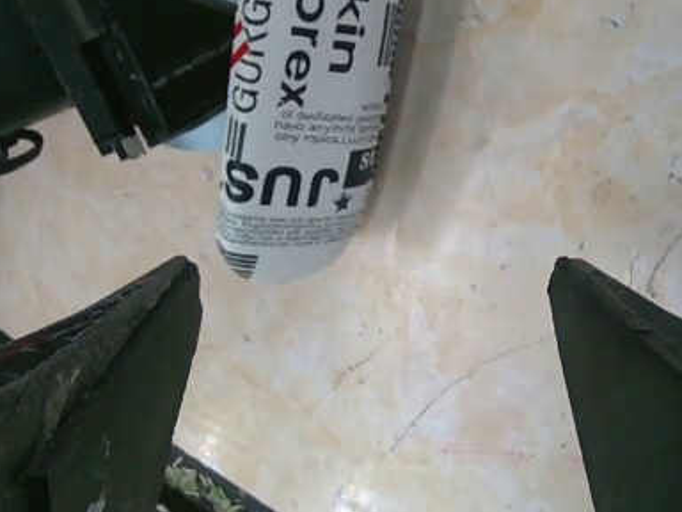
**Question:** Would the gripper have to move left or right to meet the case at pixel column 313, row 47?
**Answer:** left

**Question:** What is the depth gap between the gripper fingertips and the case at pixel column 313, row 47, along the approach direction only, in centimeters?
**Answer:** 10.8

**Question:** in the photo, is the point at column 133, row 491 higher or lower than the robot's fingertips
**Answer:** lower

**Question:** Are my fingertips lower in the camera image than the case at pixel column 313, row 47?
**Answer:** yes

